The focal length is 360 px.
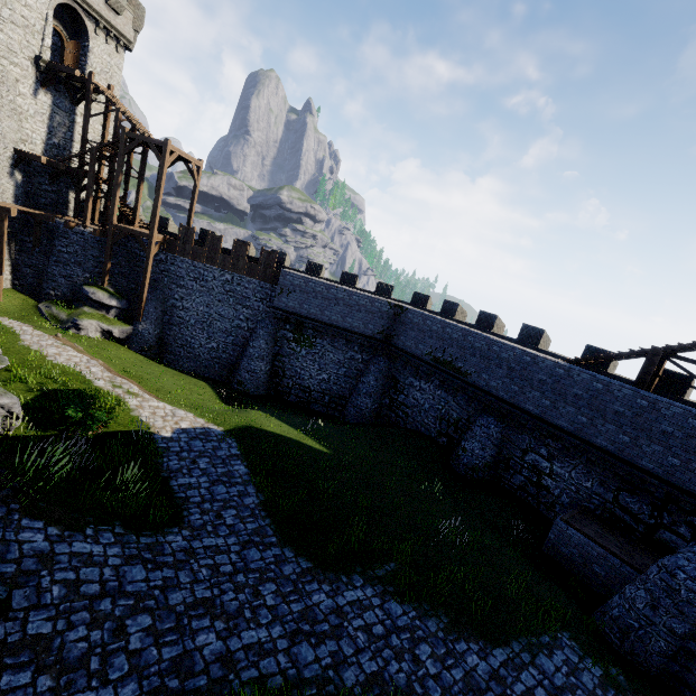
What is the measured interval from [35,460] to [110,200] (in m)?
23.1

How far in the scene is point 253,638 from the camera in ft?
24.1

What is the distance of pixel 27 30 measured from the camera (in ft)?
73.3

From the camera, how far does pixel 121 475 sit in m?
10.9

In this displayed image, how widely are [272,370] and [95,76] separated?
2619cm

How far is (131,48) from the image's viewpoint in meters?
29.0

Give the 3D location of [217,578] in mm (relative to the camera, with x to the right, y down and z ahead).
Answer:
(-3051, 5414, 8395)

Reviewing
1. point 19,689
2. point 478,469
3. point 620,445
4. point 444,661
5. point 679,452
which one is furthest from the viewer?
point 478,469

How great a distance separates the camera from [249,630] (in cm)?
747

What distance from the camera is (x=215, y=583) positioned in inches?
325

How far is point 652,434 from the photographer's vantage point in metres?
13.0

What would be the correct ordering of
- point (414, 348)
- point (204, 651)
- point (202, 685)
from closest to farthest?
point (202, 685) → point (204, 651) → point (414, 348)

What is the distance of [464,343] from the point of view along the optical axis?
19227 millimetres

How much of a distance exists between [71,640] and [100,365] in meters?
14.5

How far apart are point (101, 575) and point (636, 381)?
18.2 meters

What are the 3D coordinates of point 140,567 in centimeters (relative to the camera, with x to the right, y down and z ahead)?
(-452, 479, 780)

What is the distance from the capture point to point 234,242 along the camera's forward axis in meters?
24.3

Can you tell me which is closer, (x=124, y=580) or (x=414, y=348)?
(x=124, y=580)

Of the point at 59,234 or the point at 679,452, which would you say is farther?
the point at 59,234

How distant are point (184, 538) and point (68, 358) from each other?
13116mm

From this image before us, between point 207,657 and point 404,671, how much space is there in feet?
13.7

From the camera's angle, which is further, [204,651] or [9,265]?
[9,265]

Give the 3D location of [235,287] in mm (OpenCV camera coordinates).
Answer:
(-7797, -4216, 24967)
